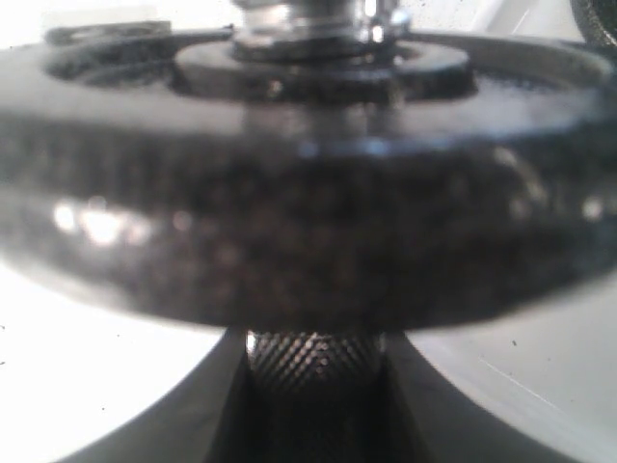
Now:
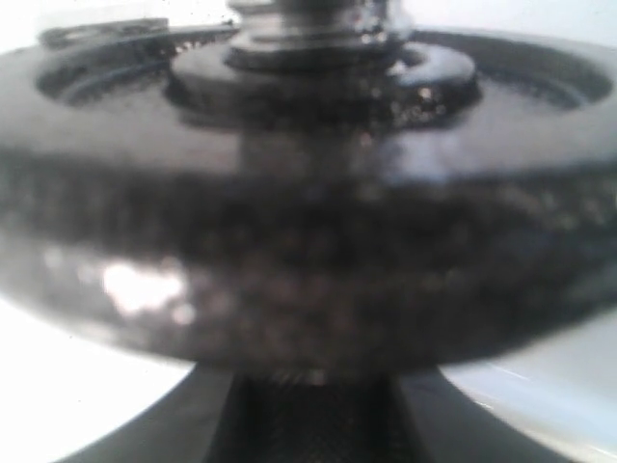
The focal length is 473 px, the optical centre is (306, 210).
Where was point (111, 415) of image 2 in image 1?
[141, 354]
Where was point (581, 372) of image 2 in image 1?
out of view
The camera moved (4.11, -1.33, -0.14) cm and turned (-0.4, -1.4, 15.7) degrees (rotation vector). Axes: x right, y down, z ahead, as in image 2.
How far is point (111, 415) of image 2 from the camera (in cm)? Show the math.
In image 1: (141, 354)
Lens distortion: small
Corrected for the turn = (141, 354) rotated by (0.4, 1.4, -15.7) degrees = (198, 387)
Disparity in x = 198 - 111 = 87 px
Pixels from centre = 198 - 306 = -108 px
Depth = (focal length × move right - pixels from centre × move ahead) / disparity = (473 × 4.11 - (-108) × (-0.14)) / 87 = (1944.03 - 15.12) / 87 = 1928.91 / 87 = 22.2 cm
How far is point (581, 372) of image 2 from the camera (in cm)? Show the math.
In image 1: out of view, so can't triangulate
Depth ≈ 17.6 cm
